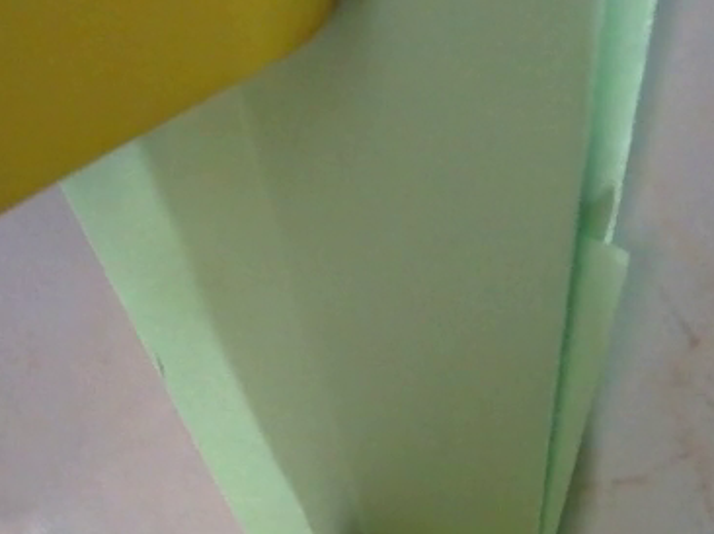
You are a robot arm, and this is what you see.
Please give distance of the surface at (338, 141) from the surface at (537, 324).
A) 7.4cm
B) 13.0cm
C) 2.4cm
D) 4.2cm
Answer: C)
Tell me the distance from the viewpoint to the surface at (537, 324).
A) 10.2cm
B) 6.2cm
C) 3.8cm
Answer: B)
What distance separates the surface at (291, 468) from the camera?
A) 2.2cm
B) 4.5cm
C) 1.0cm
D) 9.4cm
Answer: D)
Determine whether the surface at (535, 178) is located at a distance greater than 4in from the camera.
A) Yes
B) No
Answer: B)
